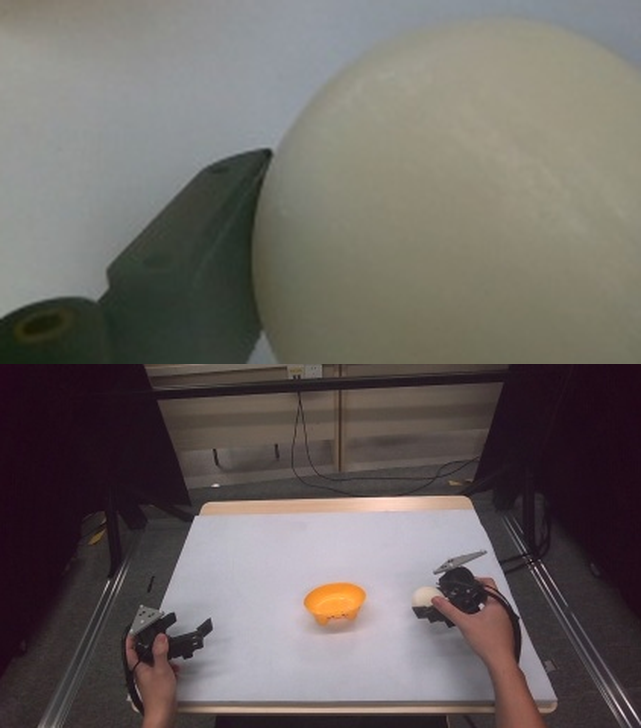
Question: Report the depth value at the cream-white ball at (487, 242). I need it in cm.
Answer: 6.2

Question: How much distance separates the camera from point (177, 309) (cm)?
Answer: 6.8

Question: Please report the distance between the lens and point (309, 79). I need it in cm.
Answer: 16.3

Question: Could you tell me how far apart point (323, 163) and the cream-white ball at (487, 242) really are (cm)?
Answer: 2.1

Question: If I'm looking through this camera, how far away is point (20, 144) (cm)?
Answer: 18.1

